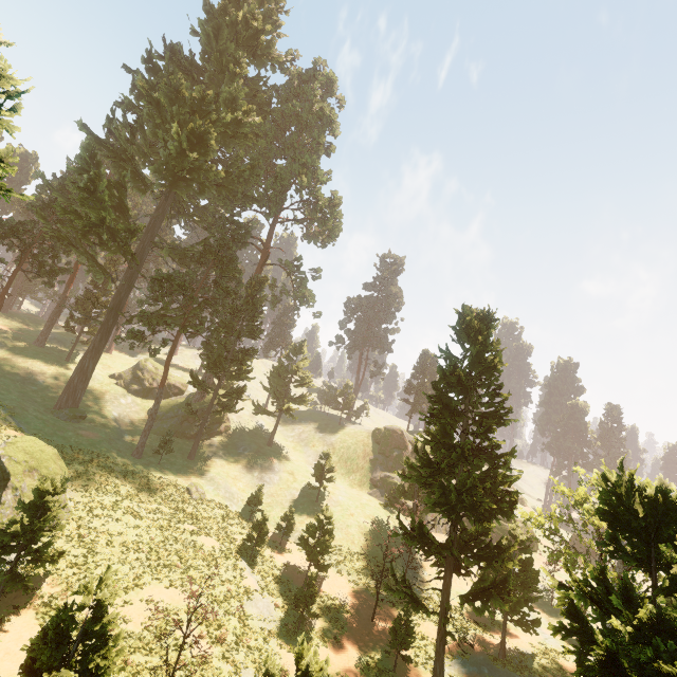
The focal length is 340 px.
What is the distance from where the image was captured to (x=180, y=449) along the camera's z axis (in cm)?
4166

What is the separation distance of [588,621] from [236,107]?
52761 millimetres

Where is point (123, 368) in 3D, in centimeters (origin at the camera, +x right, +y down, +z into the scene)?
(-3454, 484, 5431)

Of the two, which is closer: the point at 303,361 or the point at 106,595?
the point at 106,595

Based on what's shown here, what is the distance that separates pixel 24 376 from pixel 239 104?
41.0 metres

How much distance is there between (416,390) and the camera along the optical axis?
211 ft

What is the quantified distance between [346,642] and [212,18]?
223ft

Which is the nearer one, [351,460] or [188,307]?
[188,307]

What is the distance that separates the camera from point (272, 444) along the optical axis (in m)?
50.8

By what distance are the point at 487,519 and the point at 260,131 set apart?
5258 cm

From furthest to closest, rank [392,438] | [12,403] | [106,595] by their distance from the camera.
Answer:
[392,438] → [12,403] → [106,595]

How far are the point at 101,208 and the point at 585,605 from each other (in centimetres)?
4206

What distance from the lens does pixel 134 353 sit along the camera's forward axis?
6388 centimetres

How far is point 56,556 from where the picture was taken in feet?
57.0

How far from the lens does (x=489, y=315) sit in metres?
24.0

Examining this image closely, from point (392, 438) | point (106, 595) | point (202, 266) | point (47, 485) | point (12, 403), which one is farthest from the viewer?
point (392, 438)

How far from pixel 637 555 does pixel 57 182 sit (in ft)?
211

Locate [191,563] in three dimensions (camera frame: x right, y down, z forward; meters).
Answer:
(-10.29, 15.78, 23.77)

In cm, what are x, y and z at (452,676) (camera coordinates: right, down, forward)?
(729, 2165, 2169)

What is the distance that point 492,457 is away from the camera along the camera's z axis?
2195 centimetres

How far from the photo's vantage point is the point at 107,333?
38.2 m

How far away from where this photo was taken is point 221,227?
1654 inches

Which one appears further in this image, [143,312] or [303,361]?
[303,361]
